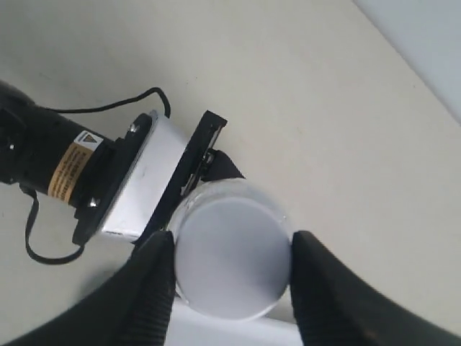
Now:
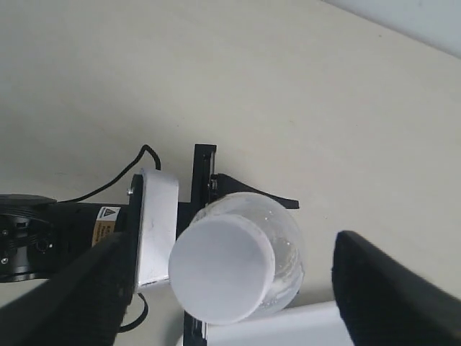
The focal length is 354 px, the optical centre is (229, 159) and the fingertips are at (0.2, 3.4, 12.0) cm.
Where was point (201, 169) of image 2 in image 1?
[202, 137]
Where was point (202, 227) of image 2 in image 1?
[229, 209]
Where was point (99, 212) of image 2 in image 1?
[79, 134]
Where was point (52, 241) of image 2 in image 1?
[17, 143]
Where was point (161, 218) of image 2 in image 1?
[156, 170]
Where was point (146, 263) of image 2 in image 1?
[121, 212]
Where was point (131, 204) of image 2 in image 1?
[125, 142]
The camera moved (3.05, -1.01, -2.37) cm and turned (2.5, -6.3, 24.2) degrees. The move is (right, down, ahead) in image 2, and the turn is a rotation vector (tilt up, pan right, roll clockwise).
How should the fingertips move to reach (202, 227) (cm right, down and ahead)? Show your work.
In image 1: (229, 209)
Lens distortion: small
Corrected for the turn = (229, 209) rotated by (-2.5, 6.3, -24.2) degrees = (291, 212)
Disparity in x = 291 − 202 = 89 px
Pixels from centre = 291 − 229 = 62 px
Depth = (focal length × move right − pixels from centre × move ahead) / disparity = (354 × 3.05 − 62 × (-2.37)) / 89 = (1079.7 − (-146.94)) / 89 = 1226.64 / 89 = 13.8 cm
Right of the camera = (x − centre x) × depth / focal length = (202 − 229) × 13.8 / 354 = -1.1 cm
Down from the camera = (y − centre y) × depth / focal length = (227 − 159) × 13.8 / 354 = 2.7 cm
From the fingertips = (right, down, depth) − fingertips = (-1.1, 2.7, 13.8) − (0.2, 3.4, 12.0) = (-1.3, -0.7, 1.8) cm
Would closing now pinch that exact spot? no
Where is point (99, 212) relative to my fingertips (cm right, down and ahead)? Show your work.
In image 1: (79, 134)
Lens distortion: small
Corrected for the turn = (79, 134) rotated by (-2.5, 6.3, -24.2) degrees = (128, 203)
Disparity in x = 128 − 99 = 29 px
Pixels from centre = 128 − 229 = -101 px
Depth = (focal length × move right − pixels from centre × move ahead) / disparity = (354 × 3.05 − (-101) × (-2.37)) / 29 = (1079.7 − 239.37) / 29 = 840.33 / 29 = 29.0 cm
Right of the camera ≈ -10.5 cm
Down from the camera ≈ 4.3 cm
From the fingertips = (right, down, depth) − fingertips = (-10.5, 4.3, 29.0) − (0.2, 3.4, 12.0) = (-10.7, 0.9, 17.0) cm
Would closing now pinch that exact spot? no
